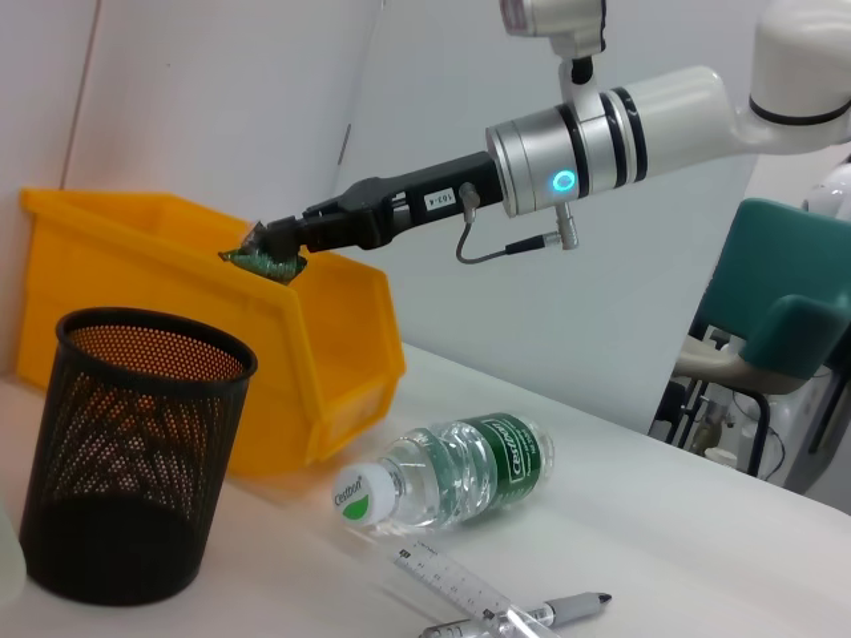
**Can you estimate how long the pen holder is? Answer in centimeters.**
13.0

